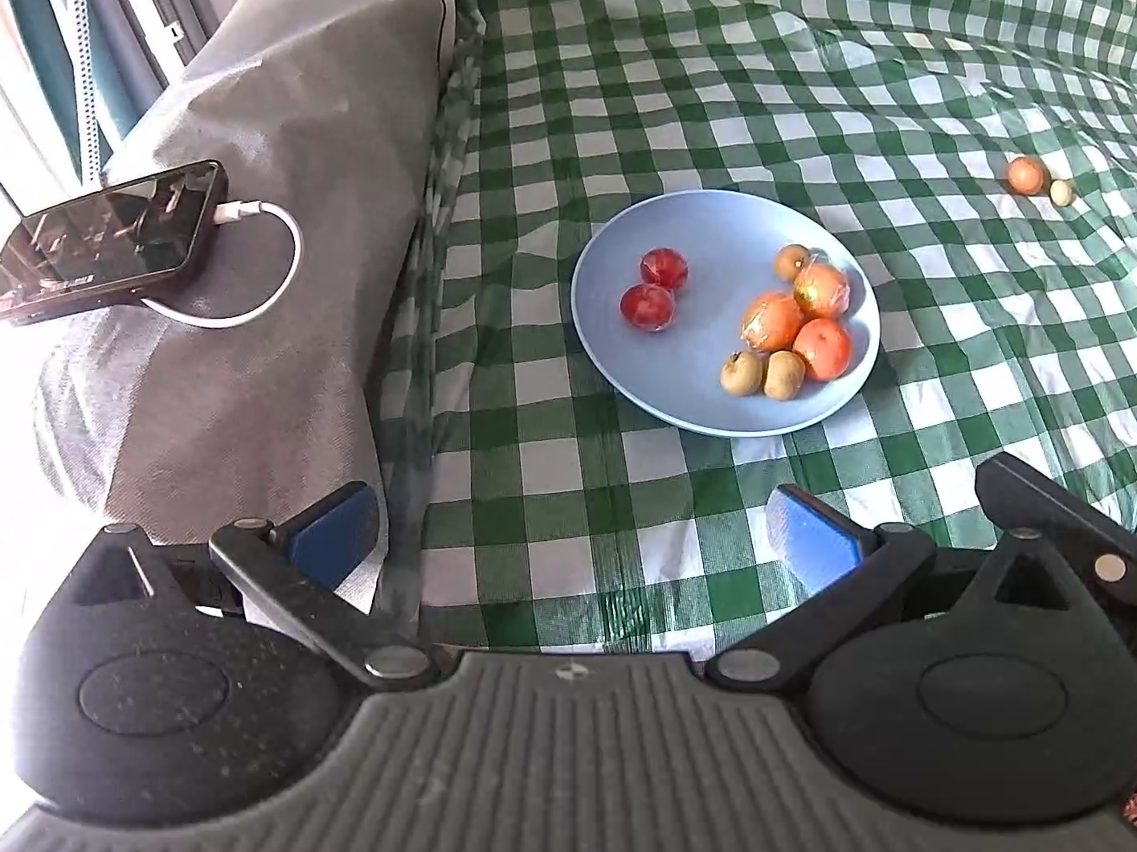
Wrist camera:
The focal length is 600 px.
Which of the blue plate near (730, 237) and the green checked cloth near (828, 13) is the camera farther from? Answer in a sentence.
Of the blue plate near (730, 237) and the green checked cloth near (828, 13), the more distant from the viewpoint is the green checked cloth.
Please check if the orange-red fruit near (770, 324)'s width goes beyond 22 millimeters.
Yes
